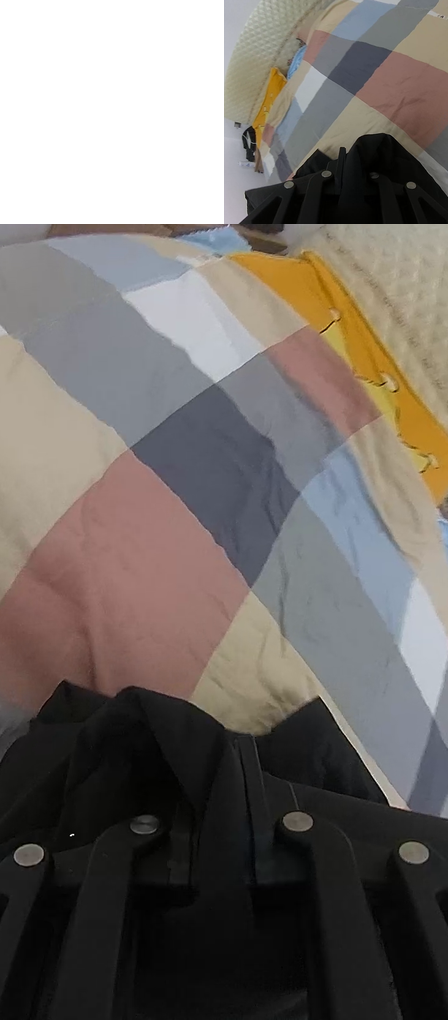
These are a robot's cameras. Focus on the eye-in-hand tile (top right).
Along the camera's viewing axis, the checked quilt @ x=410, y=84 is 24 cm out.
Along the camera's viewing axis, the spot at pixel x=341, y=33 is 44 cm out.
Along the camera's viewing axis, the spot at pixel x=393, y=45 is 29 cm out.
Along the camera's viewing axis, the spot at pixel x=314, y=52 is 54 cm out.
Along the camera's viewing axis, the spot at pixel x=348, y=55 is 40 cm out.
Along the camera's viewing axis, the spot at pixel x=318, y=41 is 51 cm out.
